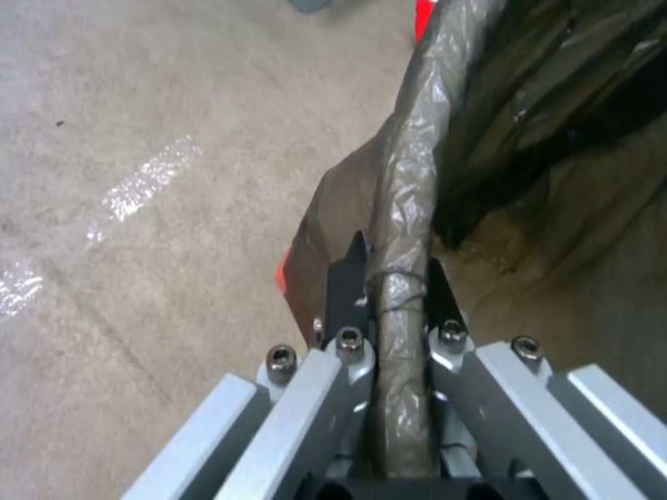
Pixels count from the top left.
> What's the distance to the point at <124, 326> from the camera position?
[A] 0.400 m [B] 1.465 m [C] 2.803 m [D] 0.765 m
A
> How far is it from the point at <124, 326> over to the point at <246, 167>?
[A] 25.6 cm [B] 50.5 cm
A
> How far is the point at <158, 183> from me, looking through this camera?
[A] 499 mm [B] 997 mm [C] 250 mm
A
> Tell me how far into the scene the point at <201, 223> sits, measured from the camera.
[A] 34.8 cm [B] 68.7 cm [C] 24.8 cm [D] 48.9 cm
D
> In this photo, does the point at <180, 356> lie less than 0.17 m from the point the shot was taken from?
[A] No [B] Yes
A
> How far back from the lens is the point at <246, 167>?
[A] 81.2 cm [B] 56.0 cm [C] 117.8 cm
B
